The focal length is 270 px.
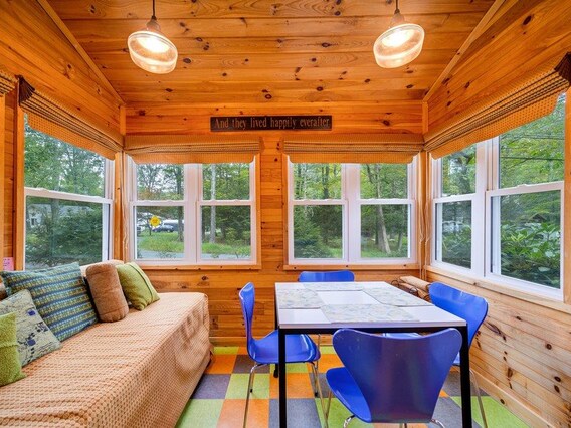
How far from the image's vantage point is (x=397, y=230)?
3109 millimetres

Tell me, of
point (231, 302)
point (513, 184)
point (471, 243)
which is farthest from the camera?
point (231, 302)

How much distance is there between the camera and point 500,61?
2.12 m

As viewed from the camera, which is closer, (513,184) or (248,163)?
(513,184)

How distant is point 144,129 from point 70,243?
1.39 m

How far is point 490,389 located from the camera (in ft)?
6.94

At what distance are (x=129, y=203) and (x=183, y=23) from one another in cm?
187

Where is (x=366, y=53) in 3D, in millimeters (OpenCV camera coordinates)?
(705, -1416, 2417)

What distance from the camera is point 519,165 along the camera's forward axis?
6.68 ft

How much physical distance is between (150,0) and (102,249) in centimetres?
229

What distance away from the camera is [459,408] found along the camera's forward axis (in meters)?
1.95

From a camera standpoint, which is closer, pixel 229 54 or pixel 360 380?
pixel 360 380

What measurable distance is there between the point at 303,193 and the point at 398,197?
3.54 feet

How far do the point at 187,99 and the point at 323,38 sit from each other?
1.49 metres

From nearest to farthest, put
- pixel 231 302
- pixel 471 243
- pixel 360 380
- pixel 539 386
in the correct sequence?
pixel 360 380 → pixel 539 386 → pixel 471 243 → pixel 231 302

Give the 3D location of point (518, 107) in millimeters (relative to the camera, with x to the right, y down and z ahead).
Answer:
(1546, -715, 1877)

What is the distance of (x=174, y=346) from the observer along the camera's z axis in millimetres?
1734

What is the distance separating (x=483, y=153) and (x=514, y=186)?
0.39 m

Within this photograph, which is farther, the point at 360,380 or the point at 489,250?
the point at 489,250

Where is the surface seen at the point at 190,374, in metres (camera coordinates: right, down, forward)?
(-0.69, 1.15, 1.90)

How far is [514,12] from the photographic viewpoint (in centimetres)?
199

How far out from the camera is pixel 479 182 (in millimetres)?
2348

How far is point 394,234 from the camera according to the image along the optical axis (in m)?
3.11
